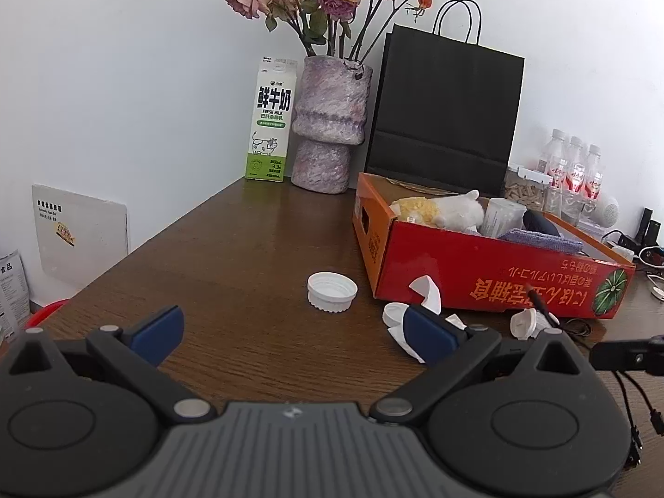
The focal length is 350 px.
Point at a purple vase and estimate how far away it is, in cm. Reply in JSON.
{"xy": [334, 86], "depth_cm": 54.5}
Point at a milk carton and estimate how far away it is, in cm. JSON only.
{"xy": [269, 124], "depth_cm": 61.2}
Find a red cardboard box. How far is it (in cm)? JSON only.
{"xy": [477, 272], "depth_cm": 26.1}
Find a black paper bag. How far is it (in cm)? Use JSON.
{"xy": [447, 97], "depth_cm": 53.0}
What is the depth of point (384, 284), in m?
0.27
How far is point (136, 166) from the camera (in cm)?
80.2
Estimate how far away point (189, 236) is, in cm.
37.0
